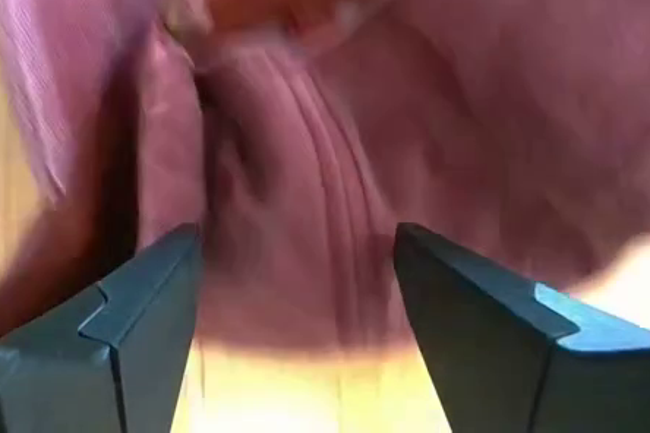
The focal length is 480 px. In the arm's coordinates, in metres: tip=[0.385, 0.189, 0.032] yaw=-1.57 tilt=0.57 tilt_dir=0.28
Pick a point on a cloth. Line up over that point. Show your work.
Cloth: pixel (510, 119)
Where the gripper would land: (311, 252)
Error right in the picture: about 0.052 m
Error up in the picture: about 0.035 m
Picture right, in the arm's axes = (cos(yaw), sin(yaw)) = (cos(-1.57), sin(-1.57)) = (0.001, -1.000)
Picture up, in the arm's axes = (-sin(yaw), cos(yaw)) = (1.000, 0.001)
Move = error right * picture right + error up * picture up = 0.052 * (0.001, -1.000) + 0.035 * (1.000, 0.001) = (0.035, -0.052) m
Goal = tip + move = (0.385, 0.189) + (0.035, -0.052) = (0.420, 0.137) m
Distance to move = sqrt(0.035^2 + (-0.052)^2) = 0.063 m
Lined up before moving (within 0.02 m)? 0.063 >= 0.02, so no
